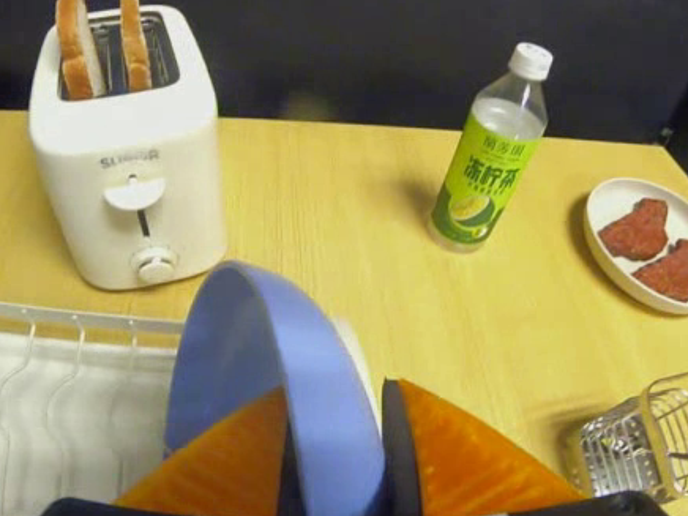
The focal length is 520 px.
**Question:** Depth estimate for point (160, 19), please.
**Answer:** 36.9 centimeters

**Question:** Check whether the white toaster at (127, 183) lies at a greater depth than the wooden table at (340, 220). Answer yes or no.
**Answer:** no

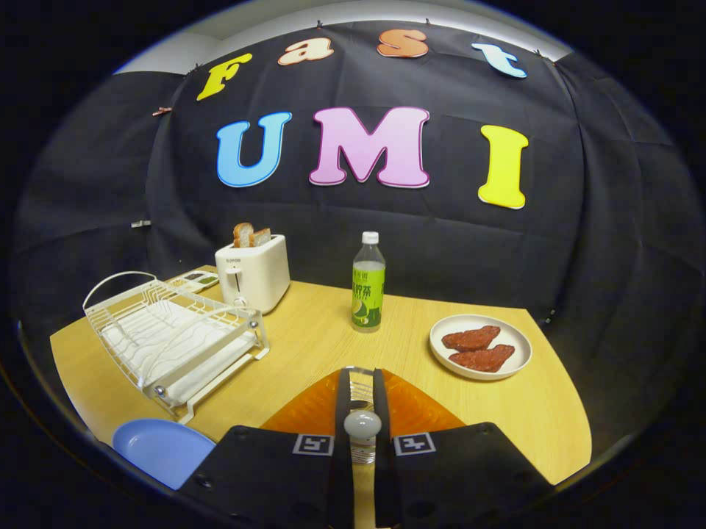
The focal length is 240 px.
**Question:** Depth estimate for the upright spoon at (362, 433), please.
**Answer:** 7.0 centimeters

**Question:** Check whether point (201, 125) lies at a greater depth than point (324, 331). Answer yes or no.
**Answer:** yes

